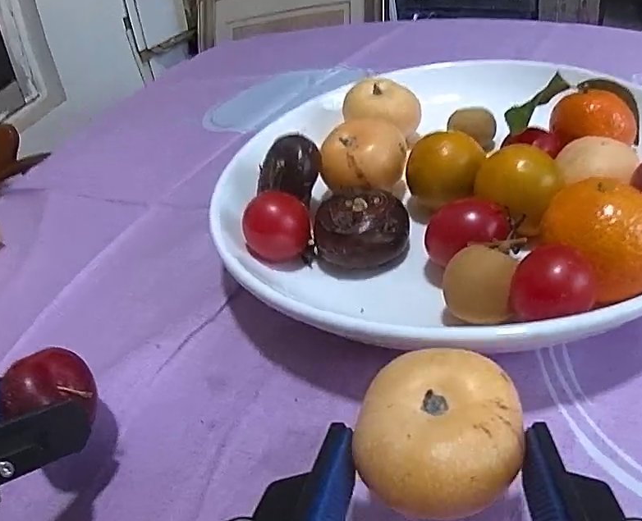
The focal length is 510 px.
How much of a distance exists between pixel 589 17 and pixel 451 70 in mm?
1056

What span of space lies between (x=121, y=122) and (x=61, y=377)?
0.467 meters

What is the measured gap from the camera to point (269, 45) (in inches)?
26.35

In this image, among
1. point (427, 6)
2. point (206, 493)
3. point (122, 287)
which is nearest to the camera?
point (206, 493)

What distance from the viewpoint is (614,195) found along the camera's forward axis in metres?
0.151

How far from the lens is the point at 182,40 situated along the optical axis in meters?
1.536

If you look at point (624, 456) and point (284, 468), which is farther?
point (284, 468)

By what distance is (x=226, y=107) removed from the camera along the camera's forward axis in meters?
0.483

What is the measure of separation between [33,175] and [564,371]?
566mm

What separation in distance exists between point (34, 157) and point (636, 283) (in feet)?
3.660

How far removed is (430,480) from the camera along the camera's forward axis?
98 mm

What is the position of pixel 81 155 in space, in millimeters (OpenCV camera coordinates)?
(-267, -117, 502)

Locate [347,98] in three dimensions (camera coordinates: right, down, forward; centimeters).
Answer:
(1.3, -9.7, 29.3)

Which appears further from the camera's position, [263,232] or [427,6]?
[427,6]

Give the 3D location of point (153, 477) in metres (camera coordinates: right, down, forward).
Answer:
(-0.066, 0.077, 0.170)

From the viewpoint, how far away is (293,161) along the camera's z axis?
0.232 meters

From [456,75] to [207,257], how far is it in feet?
0.662

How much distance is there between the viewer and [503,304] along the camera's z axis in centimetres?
15.8

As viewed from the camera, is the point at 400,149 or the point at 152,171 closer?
the point at 400,149

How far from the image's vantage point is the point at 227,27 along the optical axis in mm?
1449

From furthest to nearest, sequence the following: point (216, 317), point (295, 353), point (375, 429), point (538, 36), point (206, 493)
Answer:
point (538, 36) > point (216, 317) > point (295, 353) > point (206, 493) > point (375, 429)

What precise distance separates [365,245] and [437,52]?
0.366 metres

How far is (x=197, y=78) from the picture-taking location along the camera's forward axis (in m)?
0.617
